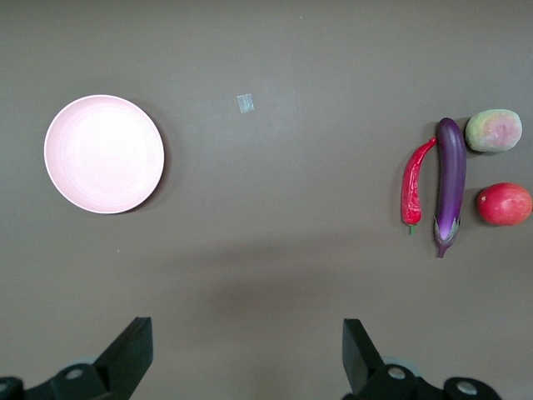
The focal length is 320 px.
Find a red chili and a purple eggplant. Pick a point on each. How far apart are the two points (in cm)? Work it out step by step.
Red chili: at (411, 212), depth ~ 57.2 cm
Purple eggplant: at (452, 149), depth ~ 55.3 cm
Offset in the image plane ~ 12.6 cm
Depth offset = 57.2 - 55.3 = 1.9 cm
Total distance = sqrt(offset in the image plane**2 + depth offset**2) = sqrt(12.6**2 + 1.9**2) = 12.7 cm
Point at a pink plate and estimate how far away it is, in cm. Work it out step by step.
Position in the image: (104, 156)
Edge pixels: (44, 154), (163, 154)
Size in the image = 163 - 44 = 119 px
Actual size ~ 19.6 cm
Distance = focal length * actual size / size in the image = 320 * 19.6 / 119 = 52.7 cm
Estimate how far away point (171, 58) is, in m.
0.546
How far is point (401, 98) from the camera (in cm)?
57.0
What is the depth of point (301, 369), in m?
0.619
